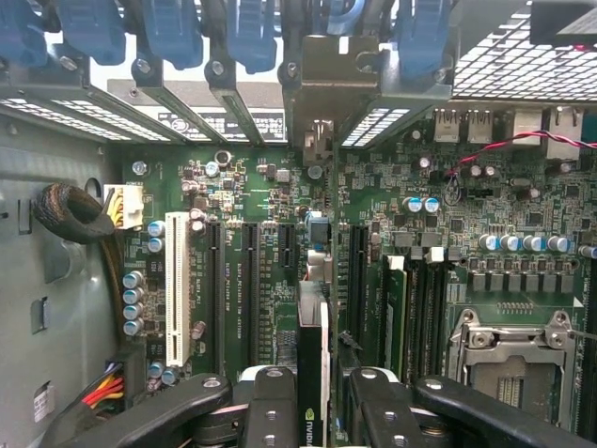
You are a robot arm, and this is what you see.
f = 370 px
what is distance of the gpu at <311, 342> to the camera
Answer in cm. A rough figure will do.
12 cm.
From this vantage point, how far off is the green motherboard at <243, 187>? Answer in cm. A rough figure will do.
The camera is 21 cm from the green motherboard at <243, 187>.
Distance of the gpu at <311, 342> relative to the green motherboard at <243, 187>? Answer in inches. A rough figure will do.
It comes to 4 in.
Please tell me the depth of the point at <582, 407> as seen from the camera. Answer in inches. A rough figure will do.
It's roughly 9 in from the lens.
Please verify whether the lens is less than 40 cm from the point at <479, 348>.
yes
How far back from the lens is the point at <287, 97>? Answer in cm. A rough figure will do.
Maybe 11 cm.
